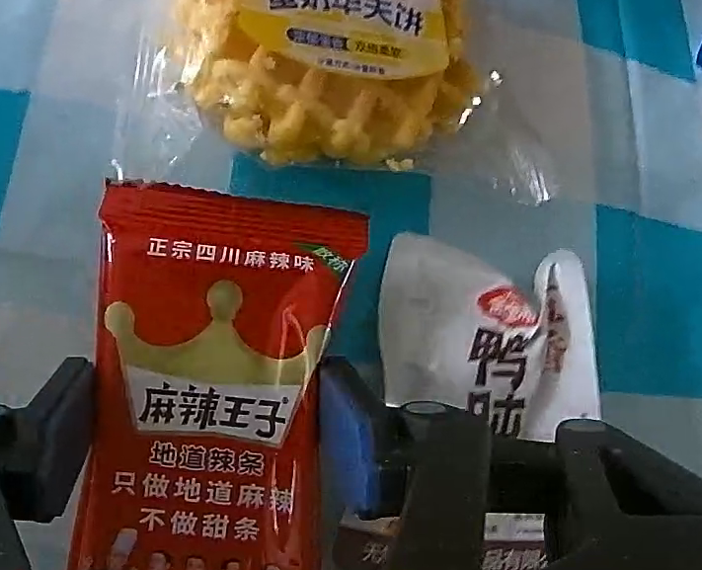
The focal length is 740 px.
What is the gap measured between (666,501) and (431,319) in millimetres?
100

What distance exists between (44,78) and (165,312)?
7.8cm

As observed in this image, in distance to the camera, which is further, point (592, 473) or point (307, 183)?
point (307, 183)

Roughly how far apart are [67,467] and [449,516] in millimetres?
64

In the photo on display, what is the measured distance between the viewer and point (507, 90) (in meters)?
0.213

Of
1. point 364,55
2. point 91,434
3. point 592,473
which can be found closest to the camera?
point 592,473

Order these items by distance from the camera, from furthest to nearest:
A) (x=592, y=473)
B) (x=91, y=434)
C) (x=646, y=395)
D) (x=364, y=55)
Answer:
(x=646, y=395)
(x=364, y=55)
(x=91, y=434)
(x=592, y=473)

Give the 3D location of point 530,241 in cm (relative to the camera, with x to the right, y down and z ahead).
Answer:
(5.1, -1.1, 20.4)

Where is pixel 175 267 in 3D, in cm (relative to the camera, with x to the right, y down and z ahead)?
(-3.5, -0.3, 14.4)

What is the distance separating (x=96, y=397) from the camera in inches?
5.39

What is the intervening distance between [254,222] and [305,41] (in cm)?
5.0

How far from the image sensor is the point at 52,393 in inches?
4.64

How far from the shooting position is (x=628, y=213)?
8.59 inches

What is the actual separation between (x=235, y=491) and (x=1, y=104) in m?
0.112

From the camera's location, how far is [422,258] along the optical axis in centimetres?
18.9

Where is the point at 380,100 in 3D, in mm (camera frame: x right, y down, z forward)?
(8, -44, 174)

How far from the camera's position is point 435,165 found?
0.198 meters

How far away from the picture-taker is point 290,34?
0.167 metres

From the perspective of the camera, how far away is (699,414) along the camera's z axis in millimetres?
213

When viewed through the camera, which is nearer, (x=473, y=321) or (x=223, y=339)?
(x=223, y=339)

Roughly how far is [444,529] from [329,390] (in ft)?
0.202

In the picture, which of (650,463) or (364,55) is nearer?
(650,463)

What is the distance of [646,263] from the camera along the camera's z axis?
0.711 ft
